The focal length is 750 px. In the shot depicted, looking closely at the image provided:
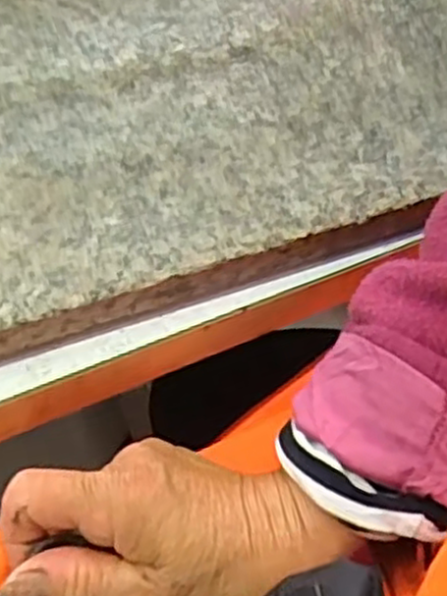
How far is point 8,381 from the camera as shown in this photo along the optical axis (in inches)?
13.81

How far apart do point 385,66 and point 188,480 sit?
0.863 feet

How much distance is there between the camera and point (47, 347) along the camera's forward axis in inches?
14.01

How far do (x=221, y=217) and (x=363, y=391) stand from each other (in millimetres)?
119

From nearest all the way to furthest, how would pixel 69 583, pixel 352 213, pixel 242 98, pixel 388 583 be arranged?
pixel 69 583
pixel 388 583
pixel 352 213
pixel 242 98

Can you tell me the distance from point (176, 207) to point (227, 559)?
0.549 ft

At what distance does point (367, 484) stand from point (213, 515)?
0.193 ft

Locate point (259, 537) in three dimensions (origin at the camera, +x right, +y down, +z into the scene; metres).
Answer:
(0.014, 0.089, 0.282)

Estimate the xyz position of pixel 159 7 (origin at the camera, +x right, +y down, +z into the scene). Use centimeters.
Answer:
(-3.7, -17.2, 44.1)

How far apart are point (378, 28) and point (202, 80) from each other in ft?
0.381

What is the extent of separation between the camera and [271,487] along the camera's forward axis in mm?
298

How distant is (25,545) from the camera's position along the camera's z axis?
11.36 inches

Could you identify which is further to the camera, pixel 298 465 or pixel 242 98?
pixel 242 98

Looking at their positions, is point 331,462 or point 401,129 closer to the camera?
point 331,462

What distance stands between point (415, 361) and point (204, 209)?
13.4 cm

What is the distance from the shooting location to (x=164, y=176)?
0.375 m

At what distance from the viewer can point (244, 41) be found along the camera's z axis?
424 mm

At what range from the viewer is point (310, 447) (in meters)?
0.288

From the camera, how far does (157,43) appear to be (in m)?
0.422

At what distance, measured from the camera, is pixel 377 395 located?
0.929 ft

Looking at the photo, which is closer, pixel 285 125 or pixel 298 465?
pixel 298 465

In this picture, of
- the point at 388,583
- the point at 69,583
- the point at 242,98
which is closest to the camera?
the point at 69,583

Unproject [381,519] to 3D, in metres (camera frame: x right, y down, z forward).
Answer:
(0.058, 0.081, 0.273)
